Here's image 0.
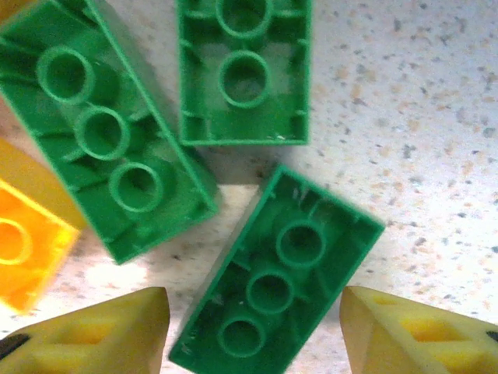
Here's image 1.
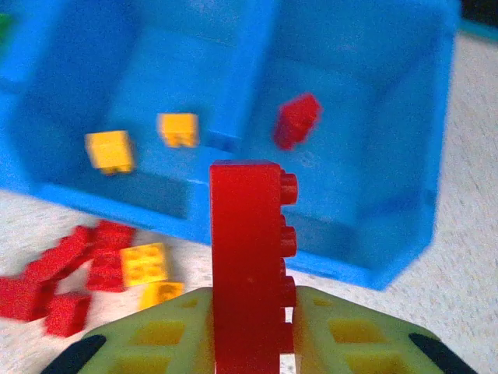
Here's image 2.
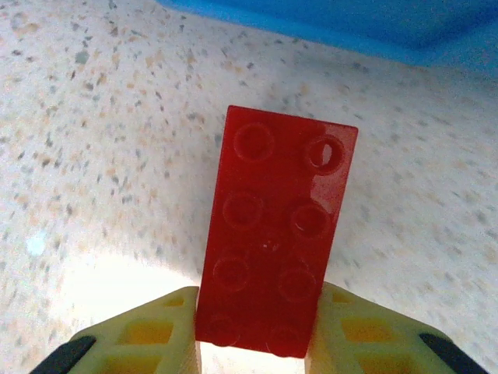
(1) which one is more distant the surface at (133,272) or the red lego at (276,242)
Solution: surface at (133,272)
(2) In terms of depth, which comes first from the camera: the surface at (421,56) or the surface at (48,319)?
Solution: surface at (421,56)
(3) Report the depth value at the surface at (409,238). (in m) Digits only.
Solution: 0.113
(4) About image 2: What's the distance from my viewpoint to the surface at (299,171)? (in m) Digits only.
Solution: 0.072
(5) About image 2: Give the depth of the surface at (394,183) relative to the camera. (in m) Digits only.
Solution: 0.110
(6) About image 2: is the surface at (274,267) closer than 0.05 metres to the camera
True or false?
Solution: False.
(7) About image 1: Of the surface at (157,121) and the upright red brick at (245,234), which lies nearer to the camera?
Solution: upright red brick at (245,234)
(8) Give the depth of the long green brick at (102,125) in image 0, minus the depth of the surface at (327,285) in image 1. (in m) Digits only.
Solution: -0.214
